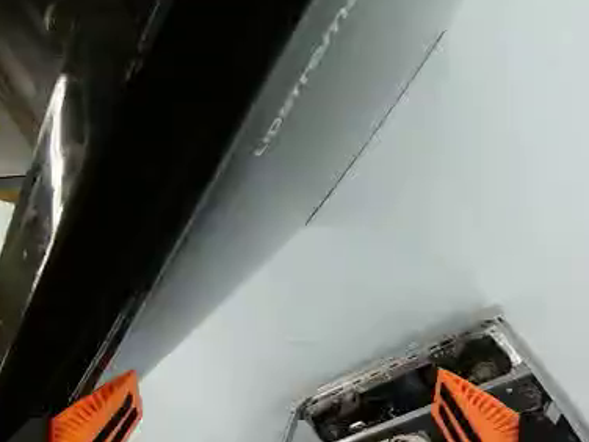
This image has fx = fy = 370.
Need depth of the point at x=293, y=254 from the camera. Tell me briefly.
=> Roughly 92 cm from the viewpoint.
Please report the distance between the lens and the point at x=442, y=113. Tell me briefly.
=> I'd say 82 cm.
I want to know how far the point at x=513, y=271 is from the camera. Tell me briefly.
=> About 82 cm from the camera.
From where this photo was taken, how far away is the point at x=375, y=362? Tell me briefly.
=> That's 90 cm.
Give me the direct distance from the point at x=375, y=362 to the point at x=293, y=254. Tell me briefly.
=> That's roughly 34 cm.
